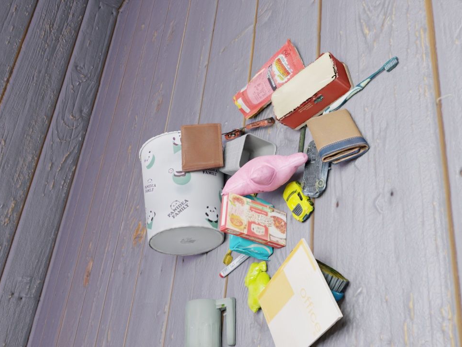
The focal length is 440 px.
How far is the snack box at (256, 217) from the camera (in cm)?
88.9
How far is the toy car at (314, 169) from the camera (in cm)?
87.8
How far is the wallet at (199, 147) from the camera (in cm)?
106.1
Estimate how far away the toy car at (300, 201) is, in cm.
90.5
